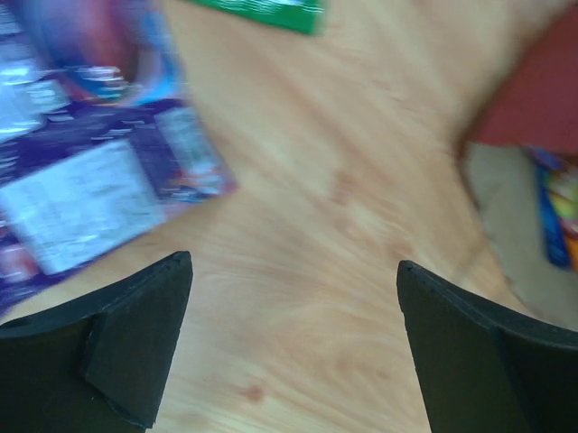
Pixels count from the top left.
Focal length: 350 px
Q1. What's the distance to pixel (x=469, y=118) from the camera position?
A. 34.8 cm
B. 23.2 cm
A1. A

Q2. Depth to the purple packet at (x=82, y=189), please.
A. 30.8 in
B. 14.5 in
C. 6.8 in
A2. C

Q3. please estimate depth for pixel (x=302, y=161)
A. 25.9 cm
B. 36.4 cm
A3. A

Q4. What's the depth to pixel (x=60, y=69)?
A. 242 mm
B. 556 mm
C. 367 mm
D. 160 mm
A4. D

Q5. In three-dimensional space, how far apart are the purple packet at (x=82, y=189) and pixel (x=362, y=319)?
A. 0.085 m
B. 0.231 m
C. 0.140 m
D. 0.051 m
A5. B

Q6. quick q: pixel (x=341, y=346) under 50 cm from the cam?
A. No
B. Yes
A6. B

